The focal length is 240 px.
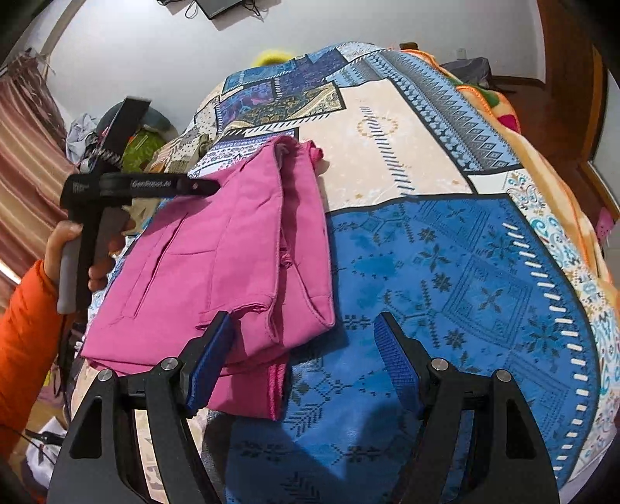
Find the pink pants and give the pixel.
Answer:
[217, 264]

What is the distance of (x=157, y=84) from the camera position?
3.601 feet

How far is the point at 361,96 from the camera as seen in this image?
311 mm

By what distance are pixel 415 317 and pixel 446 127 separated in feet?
0.785

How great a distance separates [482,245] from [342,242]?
106 mm

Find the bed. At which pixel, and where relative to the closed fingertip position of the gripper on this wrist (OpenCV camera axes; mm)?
(446, 271), offset (92, -27, 6)

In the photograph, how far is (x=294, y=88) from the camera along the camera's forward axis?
0.448m

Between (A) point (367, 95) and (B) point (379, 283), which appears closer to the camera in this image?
(B) point (379, 283)

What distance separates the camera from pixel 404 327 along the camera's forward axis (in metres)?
0.125

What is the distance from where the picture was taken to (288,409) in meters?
0.105

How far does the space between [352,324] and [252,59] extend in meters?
1.598

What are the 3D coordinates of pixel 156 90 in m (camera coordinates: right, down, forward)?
(-1.021, -1.168, 1.128)

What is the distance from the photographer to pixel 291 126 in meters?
0.318

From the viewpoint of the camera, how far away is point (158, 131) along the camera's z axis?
1.355 m

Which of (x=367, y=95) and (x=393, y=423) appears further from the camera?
(x=367, y=95)

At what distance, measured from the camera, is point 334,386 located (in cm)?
11.1

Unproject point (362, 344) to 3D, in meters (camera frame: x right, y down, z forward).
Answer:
(0.034, 0.048, 0.125)

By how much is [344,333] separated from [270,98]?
0.619 meters

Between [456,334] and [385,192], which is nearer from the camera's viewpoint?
[456,334]
